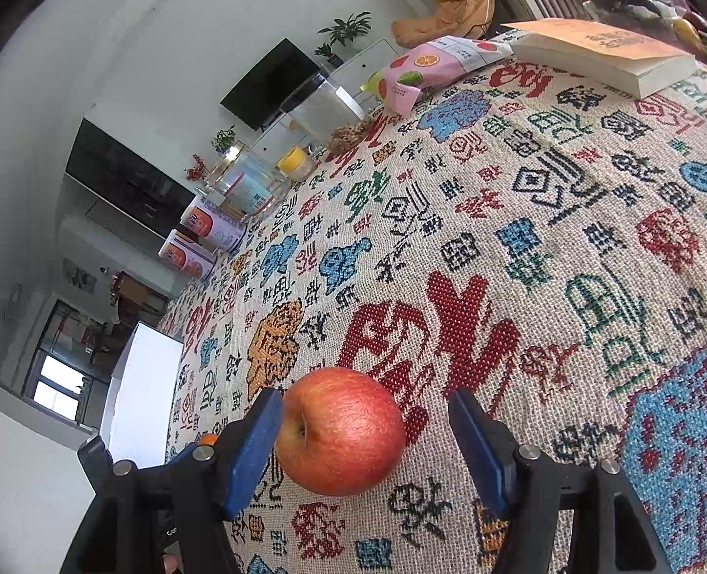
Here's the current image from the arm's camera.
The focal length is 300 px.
snack bag in frame ... Y
red apple pixel ... (342, 429)
